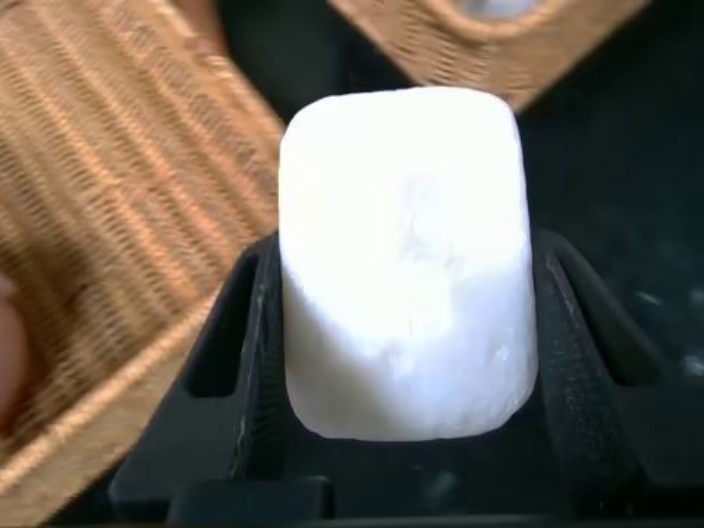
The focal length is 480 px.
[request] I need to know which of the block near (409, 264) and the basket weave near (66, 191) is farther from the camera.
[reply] The basket weave is the farther one.
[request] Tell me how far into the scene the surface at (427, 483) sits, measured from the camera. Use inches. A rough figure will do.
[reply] 8 in or so.
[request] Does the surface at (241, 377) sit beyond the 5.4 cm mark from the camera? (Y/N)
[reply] Y
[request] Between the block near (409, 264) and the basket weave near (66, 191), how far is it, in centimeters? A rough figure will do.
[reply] 25 cm
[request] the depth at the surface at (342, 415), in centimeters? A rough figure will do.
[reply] I'd say 11 cm.
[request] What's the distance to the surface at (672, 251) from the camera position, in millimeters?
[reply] Around 223 mm.
